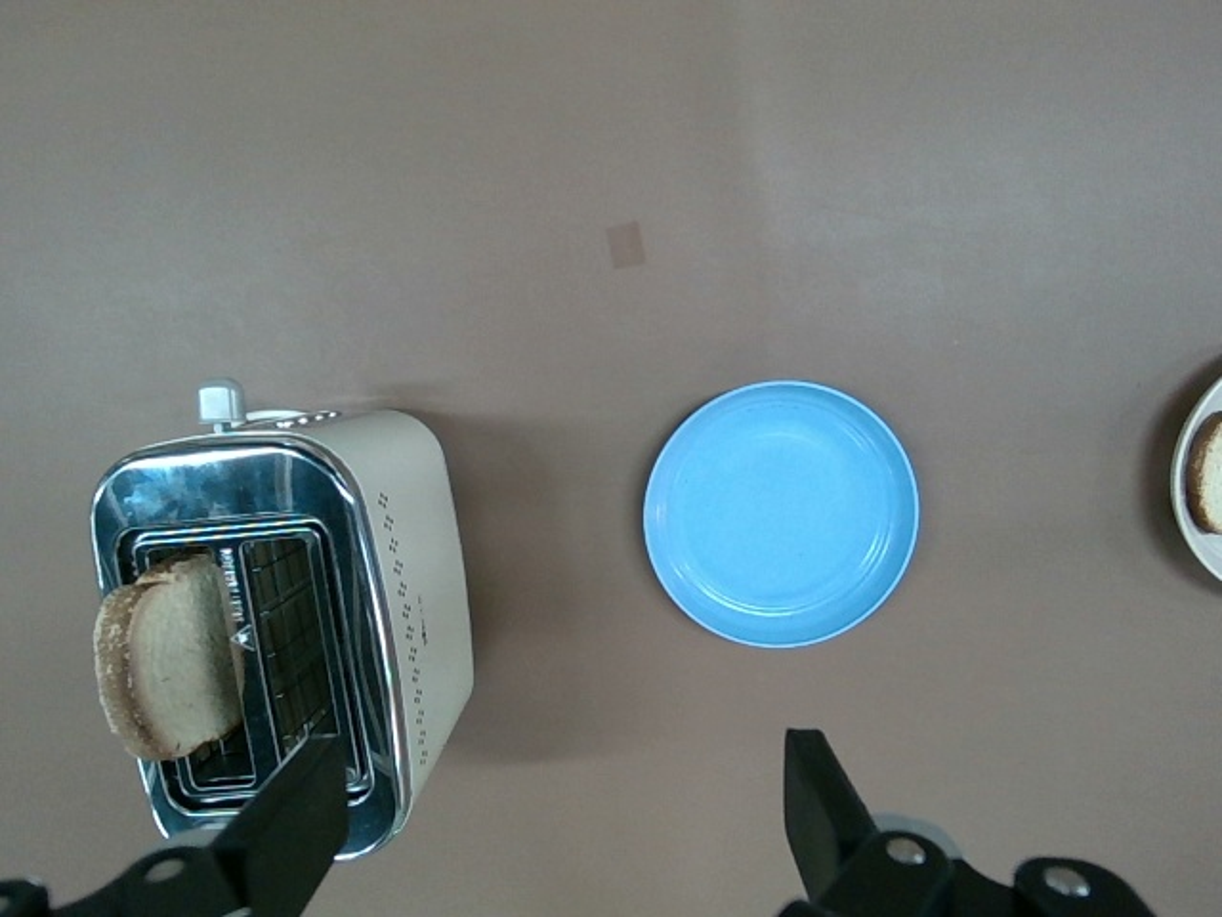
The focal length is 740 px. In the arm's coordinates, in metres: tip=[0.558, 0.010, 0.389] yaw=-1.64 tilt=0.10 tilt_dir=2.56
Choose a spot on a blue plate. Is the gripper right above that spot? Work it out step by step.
Blue plate: at (783, 507)
Going straight down, the gripper lands at: (628, 457)
Offset right in the picture ~ 0.115 m
Offset up in the picture ~ -0.037 m
Picture right, in the arm's axes = (cos(yaw), sin(yaw)) = (cos(-1.64), sin(-1.64)) = (-0.069, -0.998)
Picture up, in the arm's axes = (-sin(yaw), cos(yaw)) = (0.998, -0.069)
Move = offset right * picture right + offset up * picture up = 0.115 * (-0.069, -0.998) + (-0.037) * (0.998, -0.069) = (-0.045, -0.112) m
New position = tip + move = (0.558, 0.010) + (-0.045, -0.112) = (0.513, -0.102) m
Length of the move = sqrt((-0.045)**2 + (-0.112)**2) = 0.121 m
Lined up (within 0.02 m)? 0.121 >= 0.02, so no
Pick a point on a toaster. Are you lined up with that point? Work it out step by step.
Toaster: at (319, 511)
Going straight down, the gripper lands at: (628, 457)
Offset right in the picture ~ -0.154 m
Offset up in the picture ~ 0.004 m
Picture right, in the arm's axes = (cos(yaw), sin(yaw)) = (cos(-1.64), sin(-1.64)) = (-0.069, -0.998)
Picture up, in the arm's axes = (-sin(yaw), cos(yaw)) = (0.998, -0.069)
Move = offset right * picture right + offset up * picture up = -0.154 * (-0.069, -0.998) + 0.004 * (0.998, -0.069) = (0.015, 0.153) m
New position = tip + move = (0.558, 0.010) + (0.015, 0.153) = (0.573, 0.163) m
Length of the move = sqrt(0.015**2 + 0.153**2) = 0.154 m
Lined up (within 0.02 m)? 0.154 >= 0.02, so no
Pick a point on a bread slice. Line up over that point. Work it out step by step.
Bread slice: at (167, 660)
Going straight down, the gripper lands at: (628, 457)
Offset right in the picture ~ -0.229 m
Offset up in the picture ~ -0.067 m
Picture right, in the arm's axes = (cos(yaw), sin(yaw)) = (cos(-1.64), sin(-1.64)) = (-0.069, -0.998)
Picture up, in the arm's axes = (-sin(yaw), cos(yaw)) = (0.998, -0.069)
Move = offset right * picture right + offset up * picture up = -0.229 * (-0.069, -0.998) + (-0.067) * (0.998, -0.069) = (-0.051, 0.233) m
New position = tip + move = (0.558, 0.010) + (-0.051, 0.233) = (0.507, 0.243) m
Length of the move = sqrt((-0.051)**2 + 0.233**2) = 0.239 m
Already lined up (within 0.02 m)? 0.239 >= 0.02, so no
